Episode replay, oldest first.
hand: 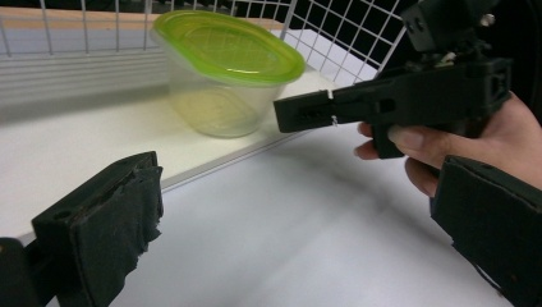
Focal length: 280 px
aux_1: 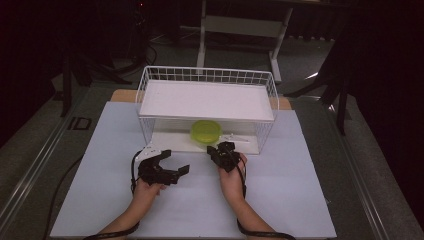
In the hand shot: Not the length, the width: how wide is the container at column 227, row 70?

approx. 9.6 cm

